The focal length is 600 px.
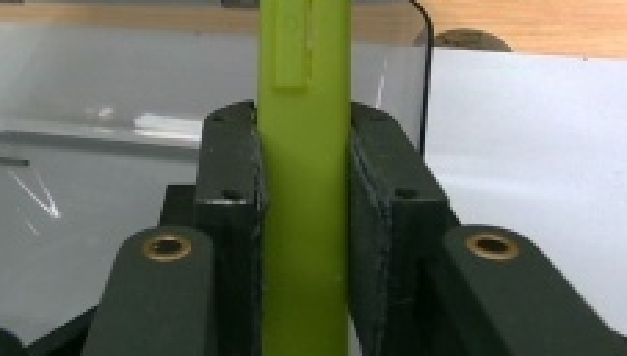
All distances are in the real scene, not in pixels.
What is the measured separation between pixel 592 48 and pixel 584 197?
0.112 m

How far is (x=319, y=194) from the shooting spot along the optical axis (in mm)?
82

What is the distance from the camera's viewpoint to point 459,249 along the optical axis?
2.55 inches

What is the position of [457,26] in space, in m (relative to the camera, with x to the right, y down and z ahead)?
(0.081, -0.088, 0.348)

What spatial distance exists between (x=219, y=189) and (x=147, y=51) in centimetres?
27.7

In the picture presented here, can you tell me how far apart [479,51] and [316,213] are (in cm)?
25.0

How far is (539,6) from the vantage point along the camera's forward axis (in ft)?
1.153

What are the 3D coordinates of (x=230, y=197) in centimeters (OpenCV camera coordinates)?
(-0.9, 0.2, 6.6)

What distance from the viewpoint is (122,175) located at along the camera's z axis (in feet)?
0.922

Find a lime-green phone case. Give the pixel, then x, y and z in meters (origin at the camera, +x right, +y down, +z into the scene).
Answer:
(305,89), at (-0.001, -0.012, 0.080)

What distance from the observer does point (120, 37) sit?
0.328 m

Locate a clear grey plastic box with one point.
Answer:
(6, 186)

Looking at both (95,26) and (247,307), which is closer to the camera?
(247,307)

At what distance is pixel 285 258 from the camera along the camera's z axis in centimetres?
8.2

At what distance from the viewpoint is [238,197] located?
66mm

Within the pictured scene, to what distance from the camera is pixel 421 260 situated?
0.070 metres

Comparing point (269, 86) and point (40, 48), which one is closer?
point (269, 86)

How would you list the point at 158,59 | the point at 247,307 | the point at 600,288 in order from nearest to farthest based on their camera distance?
the point at 247,307
the point at 600,288
the point at 158,59

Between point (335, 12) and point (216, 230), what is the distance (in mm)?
34
